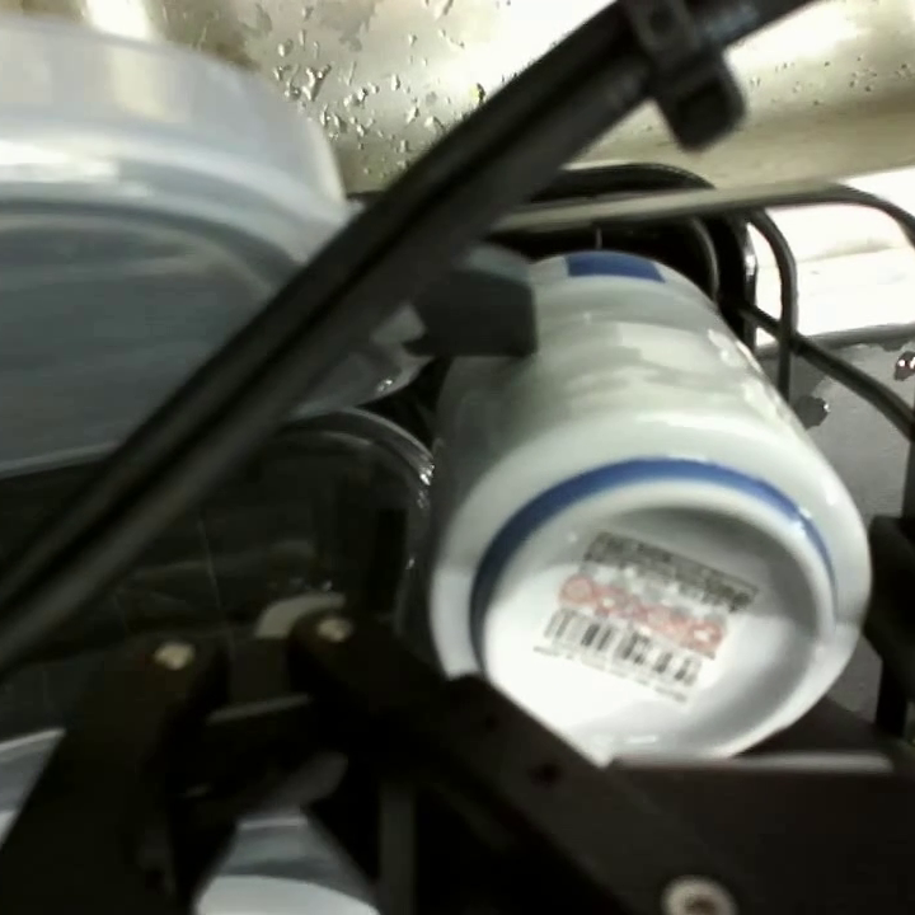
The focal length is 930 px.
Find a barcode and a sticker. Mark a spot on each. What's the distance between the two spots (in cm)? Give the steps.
Barcode: pixel (597, 637), depth ~ 14.4 cm
Sticker: pixel (648, 605), depth ~ 14.2 cm
Difference across the image ~ 0.9 cm
Depth difference = 14.4 - 14.2 = 0.2 cm
Total distance = sqrt(difference across the image**2 + depth difference**2) = sqrt(0.9**2 + 0.2**2) = 0.9 cm
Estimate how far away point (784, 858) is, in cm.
8.5
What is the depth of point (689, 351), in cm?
16.6
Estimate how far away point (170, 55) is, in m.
0.087
